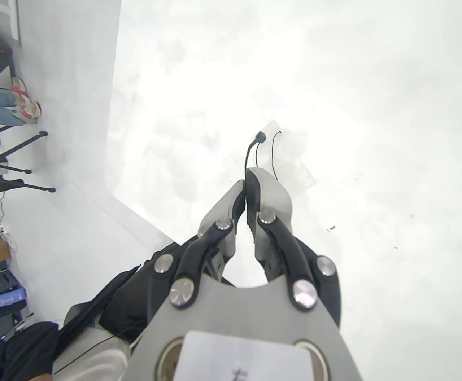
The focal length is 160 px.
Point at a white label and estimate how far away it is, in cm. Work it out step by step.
Location: (207, 356)
Endpoints: (180, 355), (309, 355)
Apparent size = 309 - 180 = 129 px
Physical size ≈ 3.6 cm
Depth = focal length × physical size / apparent size = 160 × 3.6 / 129 = 4.5 cm
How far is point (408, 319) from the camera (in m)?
0.219
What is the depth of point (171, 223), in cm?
33.4
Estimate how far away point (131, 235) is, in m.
1.505
